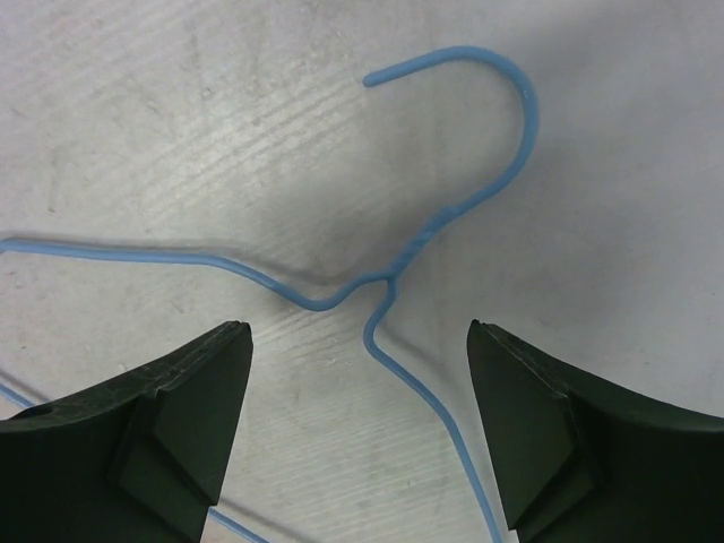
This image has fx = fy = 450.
Point (509, 83) has a depth from the camera of 14.2 cm.
From the look of it, point (348, 235) is 16.1 cm from the camera.
Seen from the camera, point (291, 182) lies at a depth of 15.6 cm.
